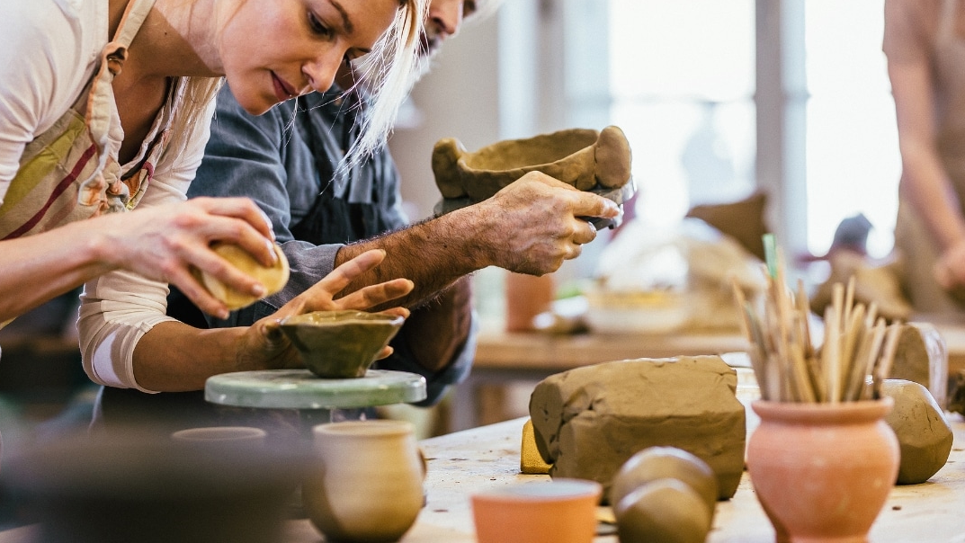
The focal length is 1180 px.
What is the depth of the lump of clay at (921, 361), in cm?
205.3
